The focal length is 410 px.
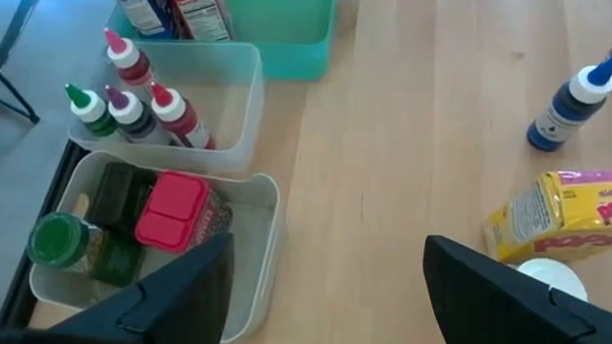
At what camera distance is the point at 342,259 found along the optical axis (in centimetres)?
38.7

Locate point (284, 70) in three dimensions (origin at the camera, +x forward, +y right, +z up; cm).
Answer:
(46.3, -2.5, 11.4)

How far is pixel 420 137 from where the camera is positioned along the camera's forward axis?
0.43 m

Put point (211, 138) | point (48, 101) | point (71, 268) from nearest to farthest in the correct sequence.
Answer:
1. point (71, 268)
2. point (211, 138)
3. point (48, 101)

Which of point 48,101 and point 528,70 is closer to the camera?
point 528,70

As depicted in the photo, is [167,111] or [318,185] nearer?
[167,111]

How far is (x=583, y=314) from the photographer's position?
0.07 metres

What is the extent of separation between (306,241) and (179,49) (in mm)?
246

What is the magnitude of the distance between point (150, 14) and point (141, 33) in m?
0.04

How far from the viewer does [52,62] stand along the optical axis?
1682 millimetres

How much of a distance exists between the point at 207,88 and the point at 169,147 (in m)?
0.13

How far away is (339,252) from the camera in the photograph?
15.35 inches

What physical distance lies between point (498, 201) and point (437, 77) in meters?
0.15

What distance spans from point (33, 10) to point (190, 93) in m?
1.89

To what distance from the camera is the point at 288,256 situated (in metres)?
0.39

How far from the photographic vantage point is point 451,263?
0.09 metres

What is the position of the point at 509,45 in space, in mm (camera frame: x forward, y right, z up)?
(468, 229, 142)

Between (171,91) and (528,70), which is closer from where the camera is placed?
(171,91)

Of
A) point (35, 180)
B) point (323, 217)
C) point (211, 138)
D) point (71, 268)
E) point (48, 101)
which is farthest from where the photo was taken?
point (48, 101)

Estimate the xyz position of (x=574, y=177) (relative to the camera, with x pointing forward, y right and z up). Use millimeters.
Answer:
(270, 175, -4)

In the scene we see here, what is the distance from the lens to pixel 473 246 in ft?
1.25

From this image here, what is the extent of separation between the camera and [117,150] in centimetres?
39.1

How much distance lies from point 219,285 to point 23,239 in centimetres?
158.6
